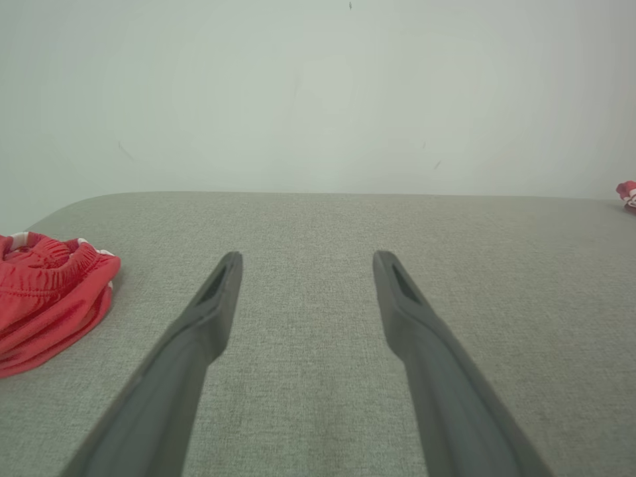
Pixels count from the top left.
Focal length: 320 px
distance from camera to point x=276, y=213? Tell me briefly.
The camera is 0.384 m from point x=276, y=213.

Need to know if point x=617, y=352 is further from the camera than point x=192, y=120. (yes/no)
no

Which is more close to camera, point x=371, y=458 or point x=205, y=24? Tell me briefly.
Point x=371, y=458 sits closer.

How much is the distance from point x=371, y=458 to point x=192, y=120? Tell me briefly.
It comes to 0.568 m.

